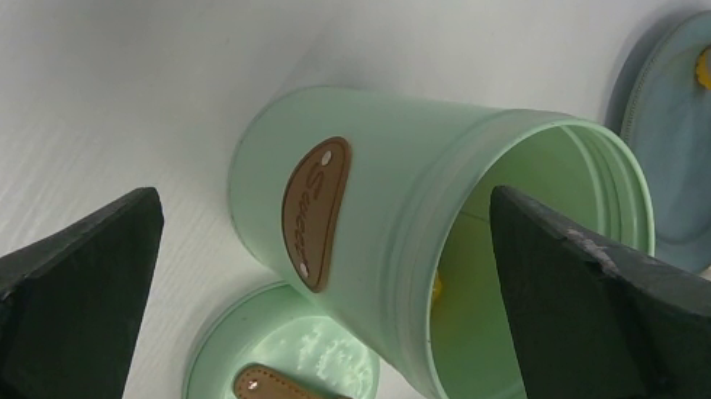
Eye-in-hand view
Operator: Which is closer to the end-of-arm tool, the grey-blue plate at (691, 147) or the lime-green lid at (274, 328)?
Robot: The lime-green lid
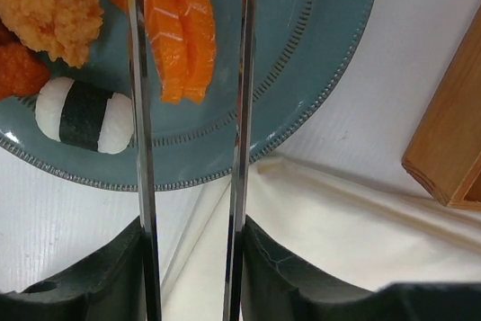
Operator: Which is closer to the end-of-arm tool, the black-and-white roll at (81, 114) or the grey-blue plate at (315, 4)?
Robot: The black-and-white roll
